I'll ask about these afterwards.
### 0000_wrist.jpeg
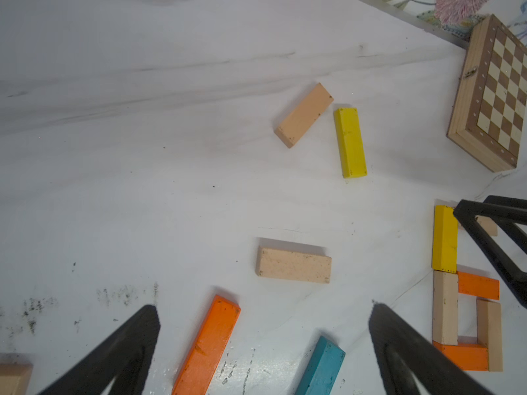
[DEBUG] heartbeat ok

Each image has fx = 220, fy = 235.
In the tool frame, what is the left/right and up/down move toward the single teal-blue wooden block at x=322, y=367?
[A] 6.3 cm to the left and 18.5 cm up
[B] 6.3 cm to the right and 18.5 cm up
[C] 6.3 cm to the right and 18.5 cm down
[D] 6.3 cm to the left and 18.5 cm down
C
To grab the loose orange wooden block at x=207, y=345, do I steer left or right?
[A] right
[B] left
B
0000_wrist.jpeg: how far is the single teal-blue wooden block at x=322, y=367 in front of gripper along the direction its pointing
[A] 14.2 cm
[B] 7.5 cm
B
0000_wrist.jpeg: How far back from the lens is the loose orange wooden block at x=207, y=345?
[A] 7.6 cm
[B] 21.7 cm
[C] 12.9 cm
B
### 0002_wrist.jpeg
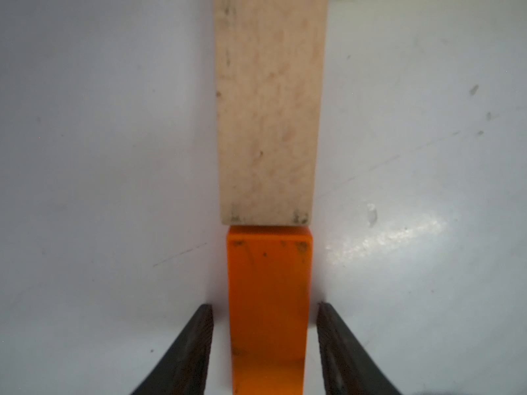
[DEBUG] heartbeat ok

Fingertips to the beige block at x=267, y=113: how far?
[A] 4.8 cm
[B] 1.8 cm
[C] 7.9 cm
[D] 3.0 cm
C
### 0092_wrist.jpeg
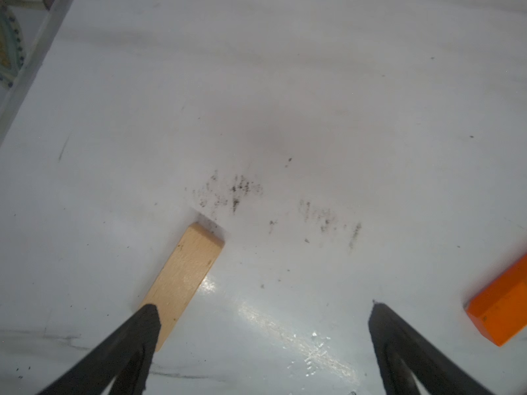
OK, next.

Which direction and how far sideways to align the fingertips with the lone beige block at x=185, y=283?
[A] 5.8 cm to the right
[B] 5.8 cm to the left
B
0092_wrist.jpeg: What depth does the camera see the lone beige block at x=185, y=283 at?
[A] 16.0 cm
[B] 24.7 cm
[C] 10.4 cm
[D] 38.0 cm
A
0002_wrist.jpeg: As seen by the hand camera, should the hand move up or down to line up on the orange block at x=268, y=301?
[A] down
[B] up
B
